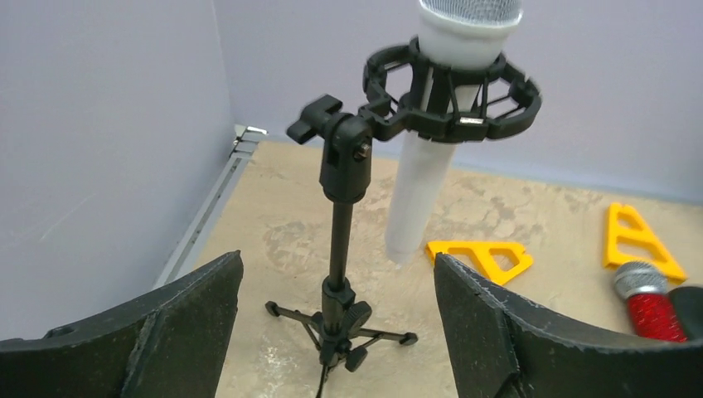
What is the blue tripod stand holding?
The tripod stand is black, not blue, and its ring holds a white microphone.
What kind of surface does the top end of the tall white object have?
a grey mesh
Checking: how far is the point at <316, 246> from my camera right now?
46.0cm
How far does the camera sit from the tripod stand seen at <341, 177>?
15.4cm
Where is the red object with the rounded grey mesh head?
on the table, at the right
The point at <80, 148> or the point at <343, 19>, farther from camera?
The point at <343, 19>
